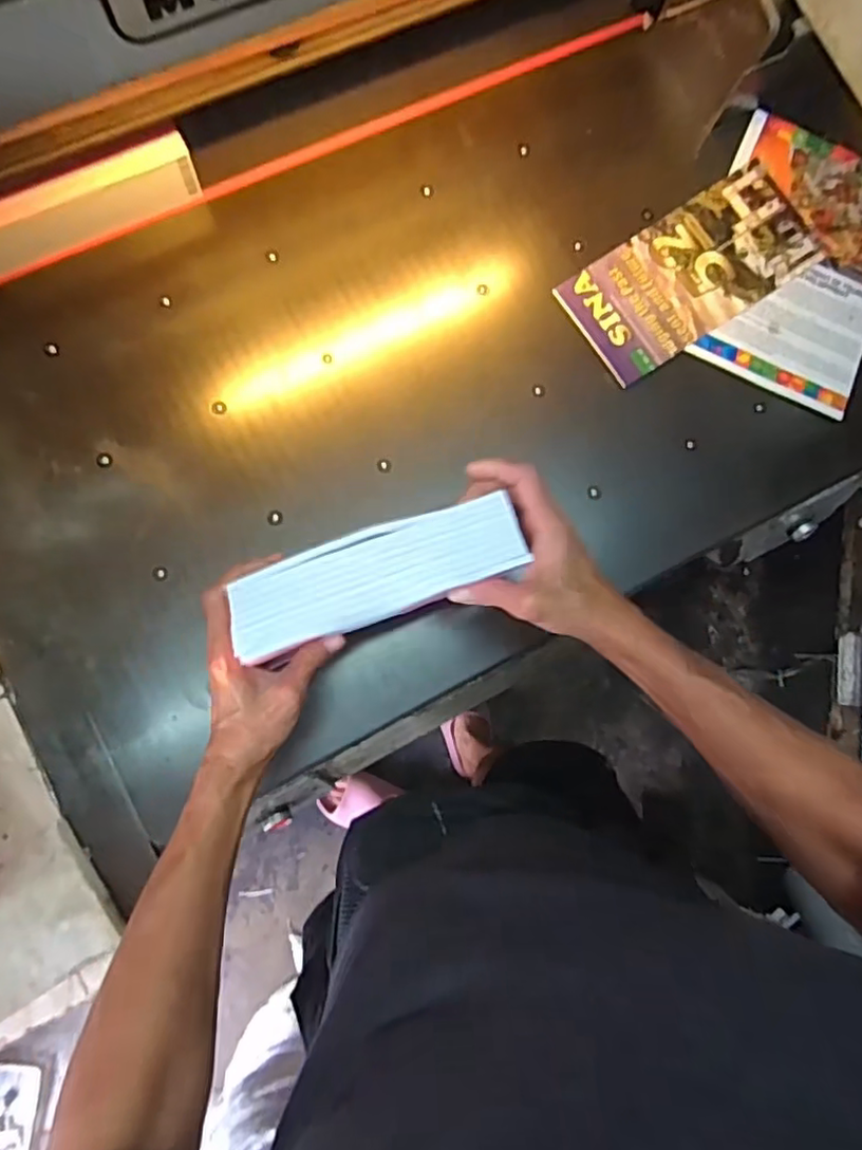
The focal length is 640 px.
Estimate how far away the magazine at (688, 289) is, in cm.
66.7
